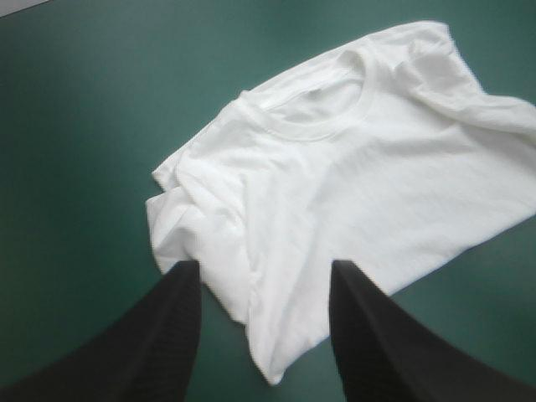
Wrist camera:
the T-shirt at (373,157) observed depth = 489 millimeters.
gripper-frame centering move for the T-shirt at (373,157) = 130 millimeters to the right and 76 millimeters down.
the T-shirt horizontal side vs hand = Right.
